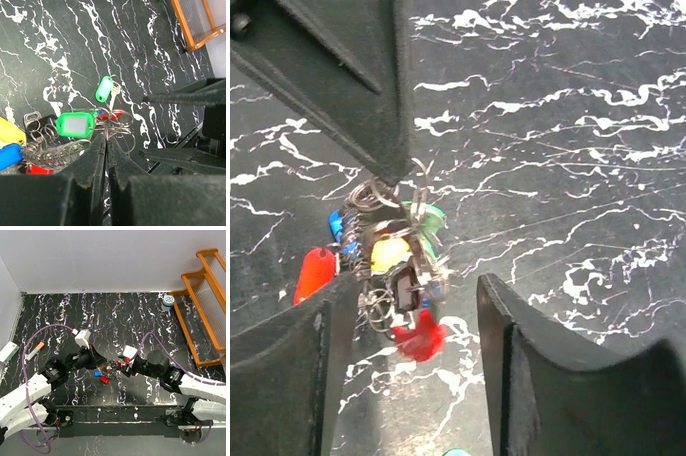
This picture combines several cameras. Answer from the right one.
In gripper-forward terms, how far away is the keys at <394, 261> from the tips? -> 1.3 centimeters
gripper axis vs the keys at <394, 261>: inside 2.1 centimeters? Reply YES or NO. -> YES
